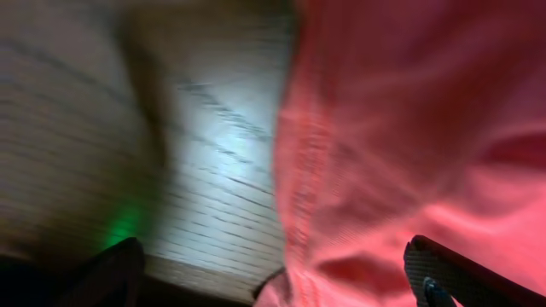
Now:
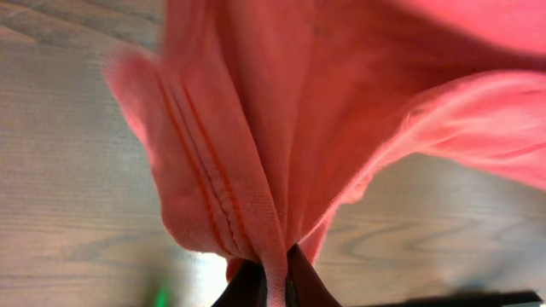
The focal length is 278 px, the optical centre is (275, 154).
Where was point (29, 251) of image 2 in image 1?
out of view
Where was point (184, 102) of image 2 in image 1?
out of view
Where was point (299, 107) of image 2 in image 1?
out of view
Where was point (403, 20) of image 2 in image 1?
out of view
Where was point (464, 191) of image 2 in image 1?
out of view
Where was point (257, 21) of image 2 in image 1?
out of view
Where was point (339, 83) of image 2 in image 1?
out of view
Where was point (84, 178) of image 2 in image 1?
out of view
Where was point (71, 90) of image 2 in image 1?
out of view
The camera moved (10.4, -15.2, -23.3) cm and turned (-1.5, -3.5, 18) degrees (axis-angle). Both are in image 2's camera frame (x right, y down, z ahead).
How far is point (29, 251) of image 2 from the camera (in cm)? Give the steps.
In image 1: out of view, so can't triangulate
Estimated depth ≈ 27.5 cm
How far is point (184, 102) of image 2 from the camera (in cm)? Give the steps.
In image 1: out of view, so can't triangulate
Estimated depth ≈ 20.0 cm
